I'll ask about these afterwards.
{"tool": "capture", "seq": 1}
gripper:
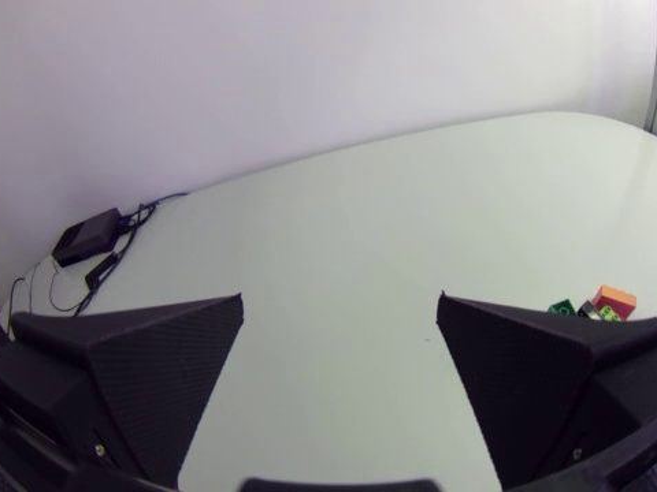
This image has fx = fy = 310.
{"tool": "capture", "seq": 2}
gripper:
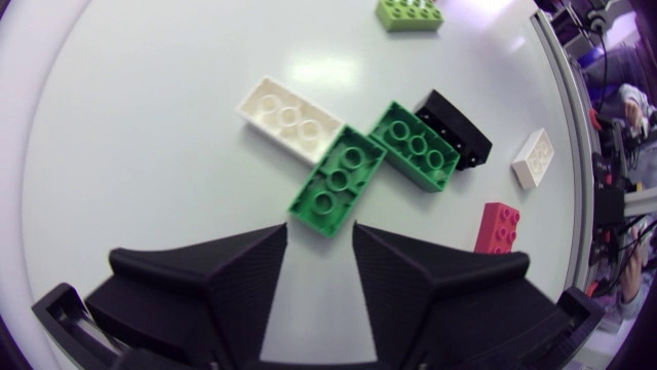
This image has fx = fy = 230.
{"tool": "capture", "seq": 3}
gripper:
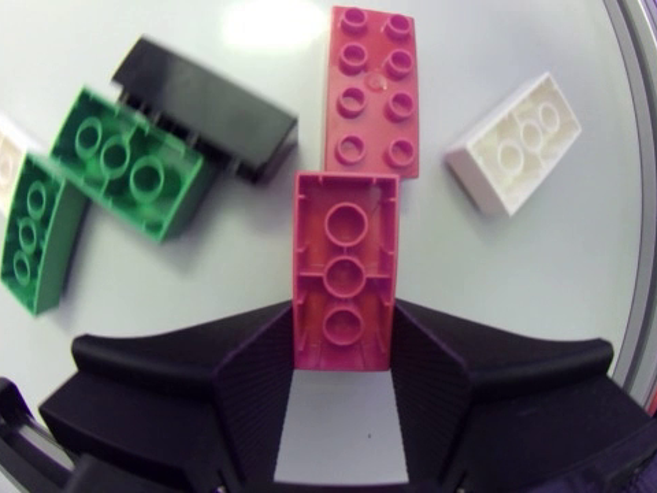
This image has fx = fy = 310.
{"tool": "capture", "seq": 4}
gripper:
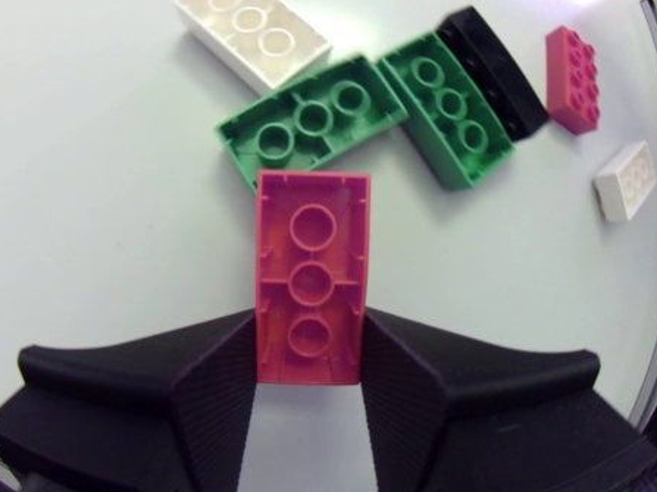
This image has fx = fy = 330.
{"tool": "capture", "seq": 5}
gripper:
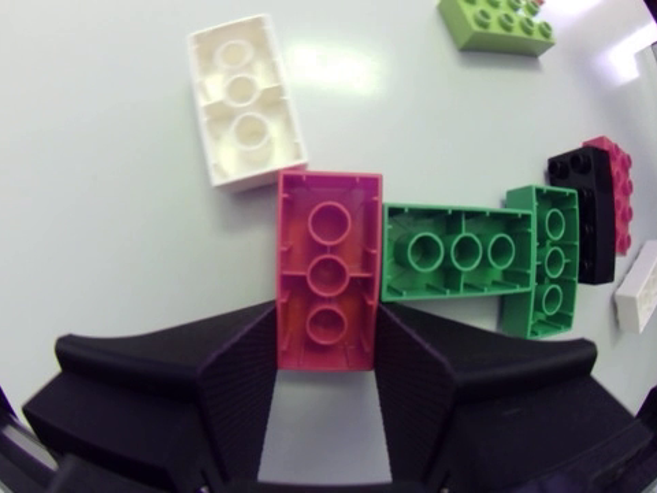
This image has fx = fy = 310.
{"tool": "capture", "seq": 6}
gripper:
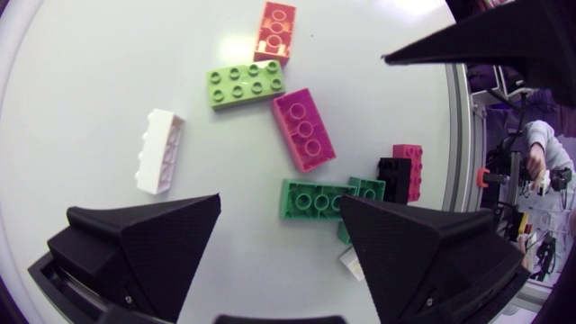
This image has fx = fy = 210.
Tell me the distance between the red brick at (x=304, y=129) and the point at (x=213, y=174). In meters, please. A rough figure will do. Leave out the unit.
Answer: 0.09
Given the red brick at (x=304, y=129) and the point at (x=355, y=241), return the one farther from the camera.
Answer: red brick at (x=304, y=129)
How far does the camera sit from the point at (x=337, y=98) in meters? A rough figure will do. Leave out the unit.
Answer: 0.19
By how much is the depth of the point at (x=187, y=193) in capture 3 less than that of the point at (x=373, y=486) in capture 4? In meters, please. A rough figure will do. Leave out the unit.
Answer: 0.06
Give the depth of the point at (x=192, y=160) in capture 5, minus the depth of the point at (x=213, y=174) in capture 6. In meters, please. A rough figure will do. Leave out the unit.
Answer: -0.06
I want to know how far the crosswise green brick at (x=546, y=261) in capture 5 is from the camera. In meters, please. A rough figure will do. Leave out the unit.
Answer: 0.11
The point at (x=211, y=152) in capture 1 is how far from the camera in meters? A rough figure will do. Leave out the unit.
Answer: 0.68
